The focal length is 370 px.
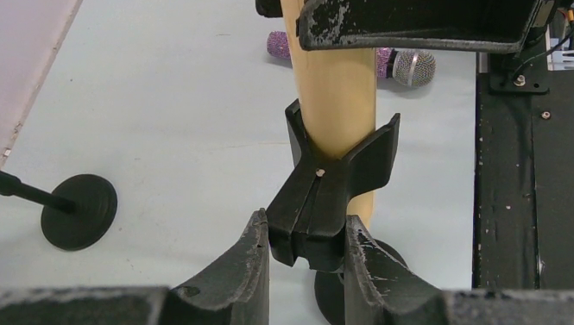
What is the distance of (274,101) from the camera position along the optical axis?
0.544 meters

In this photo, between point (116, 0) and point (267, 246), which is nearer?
point (267, 246)

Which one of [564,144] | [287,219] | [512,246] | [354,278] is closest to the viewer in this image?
[354,278]

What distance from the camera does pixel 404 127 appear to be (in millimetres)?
477

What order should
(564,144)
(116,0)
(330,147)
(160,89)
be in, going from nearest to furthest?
(330,147), (564,144), (160,89), (116,0)

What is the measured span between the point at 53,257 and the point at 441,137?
1.795 feet

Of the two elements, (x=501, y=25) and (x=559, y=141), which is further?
(x=559, y=141)

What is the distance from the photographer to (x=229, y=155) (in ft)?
1.729

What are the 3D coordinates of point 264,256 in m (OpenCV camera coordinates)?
(-0.006, 0.026, 0.101)

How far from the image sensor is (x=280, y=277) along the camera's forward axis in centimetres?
8.5

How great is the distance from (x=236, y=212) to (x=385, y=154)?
1.144 feet

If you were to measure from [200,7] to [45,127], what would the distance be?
323mm

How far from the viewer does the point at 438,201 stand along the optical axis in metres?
0.428

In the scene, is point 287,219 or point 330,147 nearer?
point 287,219

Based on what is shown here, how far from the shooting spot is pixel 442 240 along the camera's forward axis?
1.344ft

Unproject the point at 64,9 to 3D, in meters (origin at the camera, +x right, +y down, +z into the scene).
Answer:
(-0.418, -0.288, 0.744)

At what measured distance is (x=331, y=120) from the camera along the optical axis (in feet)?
0.504

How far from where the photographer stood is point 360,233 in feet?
0.386

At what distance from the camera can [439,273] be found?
15.63 inches

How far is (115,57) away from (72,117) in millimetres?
124

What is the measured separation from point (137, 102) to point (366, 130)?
1.733 ft

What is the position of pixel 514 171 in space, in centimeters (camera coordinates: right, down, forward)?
(27.0, 1.0, 41.7)

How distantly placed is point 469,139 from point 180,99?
1.376 ft
